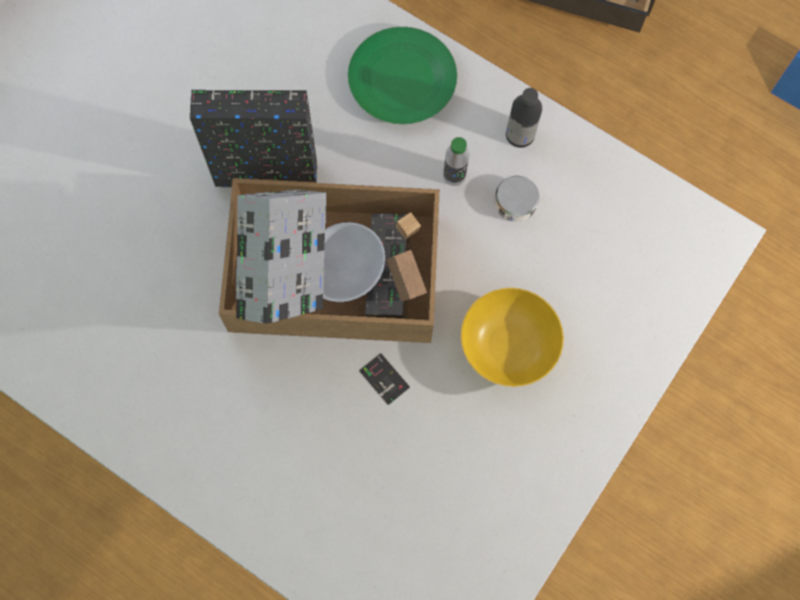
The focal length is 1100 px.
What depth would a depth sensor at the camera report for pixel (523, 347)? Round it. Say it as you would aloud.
two hundred five centimetres
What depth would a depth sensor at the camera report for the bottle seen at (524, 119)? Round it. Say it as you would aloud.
two hundred six centimetres
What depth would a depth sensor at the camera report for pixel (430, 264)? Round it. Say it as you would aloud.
two hundred nine centimetres
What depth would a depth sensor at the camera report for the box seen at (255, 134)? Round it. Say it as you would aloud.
one hundred ninety-two centimetres
